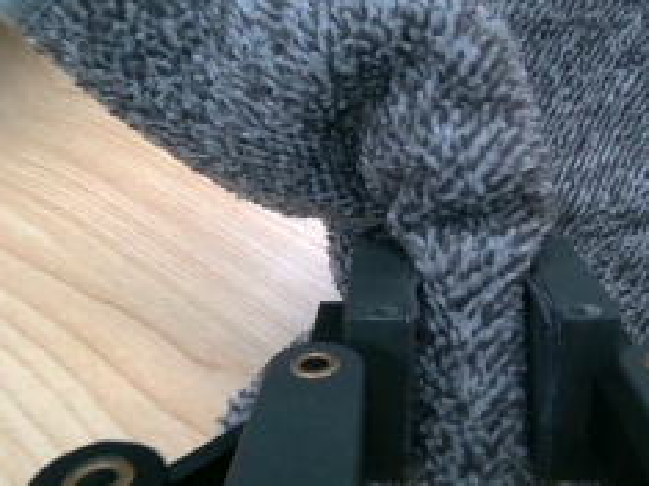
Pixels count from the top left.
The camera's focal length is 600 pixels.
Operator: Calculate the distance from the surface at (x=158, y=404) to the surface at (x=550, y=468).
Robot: about 5.0 inches
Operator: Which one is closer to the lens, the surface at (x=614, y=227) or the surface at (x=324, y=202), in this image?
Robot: the surface at (x=324, y=202)
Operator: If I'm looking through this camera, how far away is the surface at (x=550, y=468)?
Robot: about 2.9 inches
